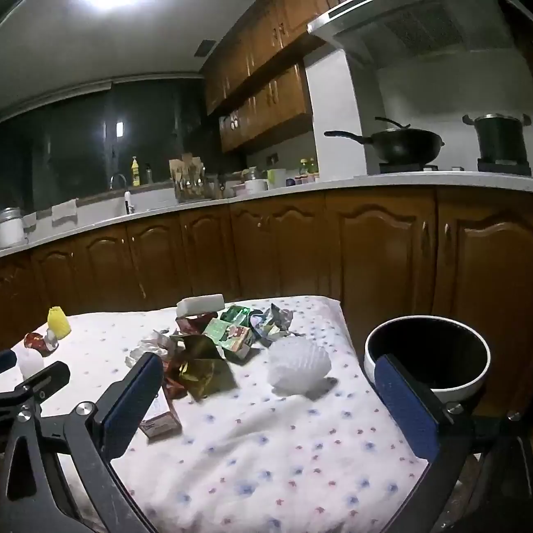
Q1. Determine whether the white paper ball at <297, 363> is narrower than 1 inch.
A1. no

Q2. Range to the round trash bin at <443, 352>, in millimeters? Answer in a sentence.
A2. The range from the camera to the round trash bin at <443, 352> is 359 millimeters.

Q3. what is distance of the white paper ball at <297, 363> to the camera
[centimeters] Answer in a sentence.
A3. The camera is separated from the white paper ball at <297, 363> by 29.2 centimeters.

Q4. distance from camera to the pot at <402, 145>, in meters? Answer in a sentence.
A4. Looking through the camera, the pot at <402, 145> is about 0.748 meters away.

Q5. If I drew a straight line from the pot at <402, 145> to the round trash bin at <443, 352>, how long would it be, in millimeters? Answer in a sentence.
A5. Taking depth into account, the pot at <402, 145> and the round trash bin at <443, 352> are 772 millimeters apart.

